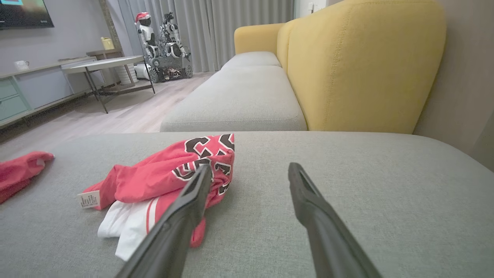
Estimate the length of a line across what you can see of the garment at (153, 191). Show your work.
Actual span ~ 21.3 cm
Opposite edges: (101, 224), (234, 142)
Span in the image = sqrt((234 - 101)**2 + (224 - 142)**2) = 156 px
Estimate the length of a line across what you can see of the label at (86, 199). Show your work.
Actual span ~ 3.2 cm
Opposite edges: (79, 201), (99, 197)
Span in the image = sqrt((99 - 79)**2 + (201 - 197)**2) = 20 px
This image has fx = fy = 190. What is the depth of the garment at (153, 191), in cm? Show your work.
Depth = focal length * actual span / span in the image = 190 * 21.3 / 156 = 25.9 cm
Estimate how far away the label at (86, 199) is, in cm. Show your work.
Depth = focal length * actual span / span in the image = 190 * 3.2 / 20 = 30.4 cm
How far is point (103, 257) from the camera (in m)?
0.234
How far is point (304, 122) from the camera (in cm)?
70.2
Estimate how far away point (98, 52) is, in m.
2.415
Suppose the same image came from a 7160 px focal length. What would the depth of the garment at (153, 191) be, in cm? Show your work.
Depth = focal length * actual span / span in the image = 7160 * 21.3 / 156 = 977.6 cm
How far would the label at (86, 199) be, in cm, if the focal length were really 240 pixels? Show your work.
Depth = focal length * actual span / span in the image = 240 * 3.2 / 20 = 38.4 cm
